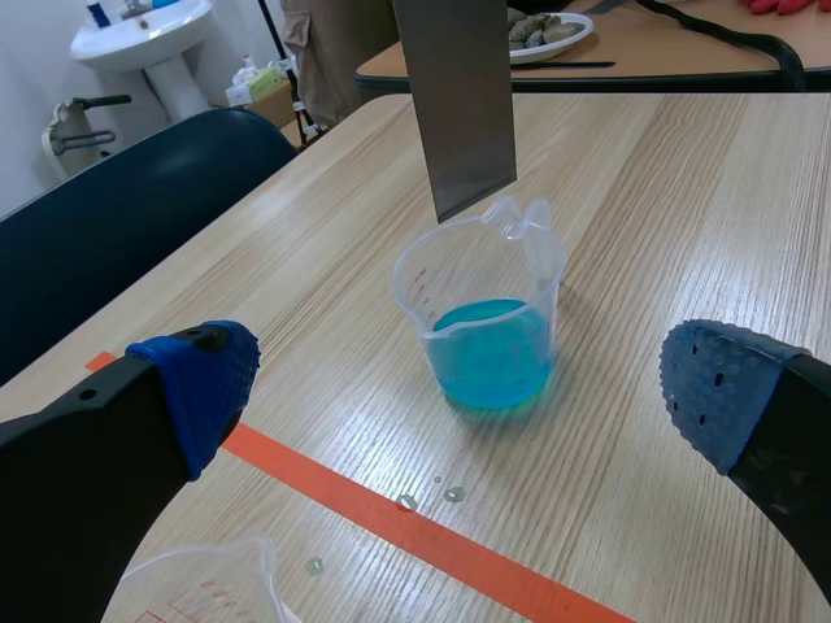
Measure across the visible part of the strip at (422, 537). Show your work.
Actual size ~ 1.9 cm
Edges: (414, 555), (432, 520)
Size in pixels = sqrt((432 - 414)**2 + (555 - 520)**2) = 39 px
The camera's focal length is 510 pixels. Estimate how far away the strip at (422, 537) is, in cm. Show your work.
Distance from the camera = focal length * actual size / size in pixels = 510 * 1.9 / 39 = 24.8 cm
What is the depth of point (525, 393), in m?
0.30
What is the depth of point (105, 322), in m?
0.48
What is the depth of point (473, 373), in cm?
28.5
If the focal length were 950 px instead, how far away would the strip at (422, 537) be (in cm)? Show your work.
Distance from the camera = focal length * actual size / size in pixels = 950 * 1.9 / 39 = 46.3 cm
